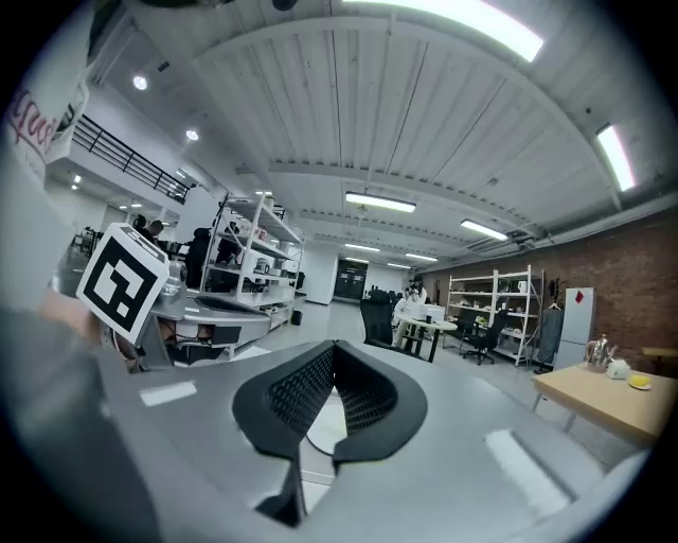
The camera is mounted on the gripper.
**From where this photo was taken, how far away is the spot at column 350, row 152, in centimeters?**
Roughly 191.3 cm from the viewpoint.

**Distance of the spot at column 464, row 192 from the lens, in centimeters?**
204.8 cm from the camera.

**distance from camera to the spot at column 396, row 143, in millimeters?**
I'd say 1599 mm.

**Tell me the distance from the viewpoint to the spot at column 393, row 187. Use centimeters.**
Maybe 217.3 cm.

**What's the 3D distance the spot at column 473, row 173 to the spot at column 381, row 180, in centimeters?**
Best guess: 132.2 cm.

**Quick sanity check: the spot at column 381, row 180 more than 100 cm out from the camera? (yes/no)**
yes

